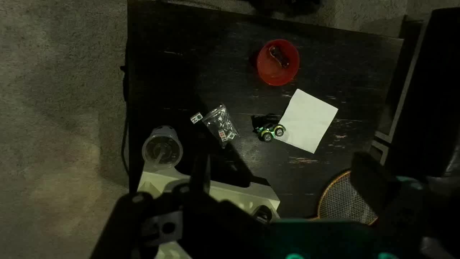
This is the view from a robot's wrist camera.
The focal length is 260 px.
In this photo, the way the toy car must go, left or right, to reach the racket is right.
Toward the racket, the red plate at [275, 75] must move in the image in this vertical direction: down.
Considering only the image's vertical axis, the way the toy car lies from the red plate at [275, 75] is down.
